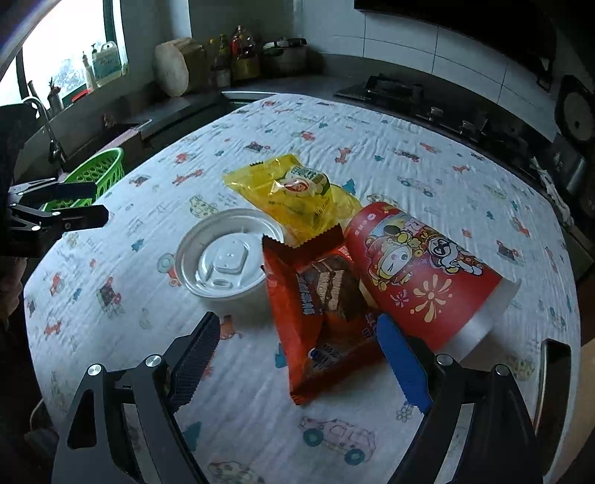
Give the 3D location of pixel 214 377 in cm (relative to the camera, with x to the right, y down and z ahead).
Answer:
(-5.8, 8.8, 13.8)

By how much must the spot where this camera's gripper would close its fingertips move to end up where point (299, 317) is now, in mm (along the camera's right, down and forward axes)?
(1, -2, -9)

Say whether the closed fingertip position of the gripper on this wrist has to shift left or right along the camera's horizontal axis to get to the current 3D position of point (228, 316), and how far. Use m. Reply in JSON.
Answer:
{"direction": "left", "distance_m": 0.054}

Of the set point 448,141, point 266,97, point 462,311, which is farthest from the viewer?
point 266,97

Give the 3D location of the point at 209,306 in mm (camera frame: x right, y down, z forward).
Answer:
(-70, 43, 172)

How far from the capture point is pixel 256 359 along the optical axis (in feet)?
0.48

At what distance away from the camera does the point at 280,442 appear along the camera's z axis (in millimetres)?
111

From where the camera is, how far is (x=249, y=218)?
213 millimetres

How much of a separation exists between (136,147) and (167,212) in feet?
1.72

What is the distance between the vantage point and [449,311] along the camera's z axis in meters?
0.09

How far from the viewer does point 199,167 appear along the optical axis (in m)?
0.30

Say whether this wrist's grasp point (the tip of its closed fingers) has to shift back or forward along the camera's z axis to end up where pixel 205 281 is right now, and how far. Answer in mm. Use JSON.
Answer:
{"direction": "forward", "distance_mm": 54}

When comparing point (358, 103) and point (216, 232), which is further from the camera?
point (358, 103)

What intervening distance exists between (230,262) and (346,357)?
122 millimetres

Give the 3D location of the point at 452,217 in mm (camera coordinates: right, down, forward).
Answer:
(187, -43, 226)

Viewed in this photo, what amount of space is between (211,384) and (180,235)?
15.3cm

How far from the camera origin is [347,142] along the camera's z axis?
0.33 m

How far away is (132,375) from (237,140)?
0.38 m

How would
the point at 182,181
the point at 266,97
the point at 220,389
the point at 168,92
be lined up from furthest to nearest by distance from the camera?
the point at 168,92, the point at 266,97, the point at 182,181, the point at 220,389

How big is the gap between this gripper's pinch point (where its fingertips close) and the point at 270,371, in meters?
0.05

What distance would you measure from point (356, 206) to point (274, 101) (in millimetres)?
488

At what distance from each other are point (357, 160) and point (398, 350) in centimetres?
27.5

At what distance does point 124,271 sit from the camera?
0.634ft

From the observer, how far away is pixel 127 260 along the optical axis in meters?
0.20

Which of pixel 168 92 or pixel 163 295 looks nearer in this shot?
pixel 163 295

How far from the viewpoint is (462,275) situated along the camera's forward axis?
9.5 cm

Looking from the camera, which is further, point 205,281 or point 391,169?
point 391,169
